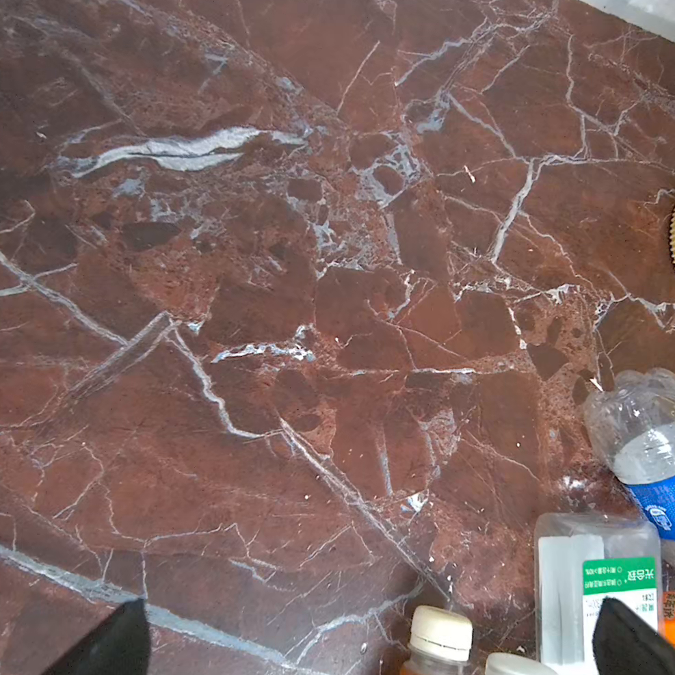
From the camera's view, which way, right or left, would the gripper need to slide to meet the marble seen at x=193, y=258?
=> Left
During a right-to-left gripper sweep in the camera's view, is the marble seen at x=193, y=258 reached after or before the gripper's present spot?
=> After
